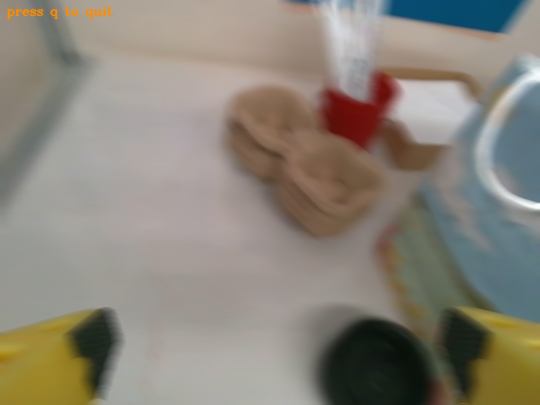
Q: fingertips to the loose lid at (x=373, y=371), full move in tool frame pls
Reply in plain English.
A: 8.8 centimetres right, 18.7 centimetres down and 12.7 centimetres forward to get there.
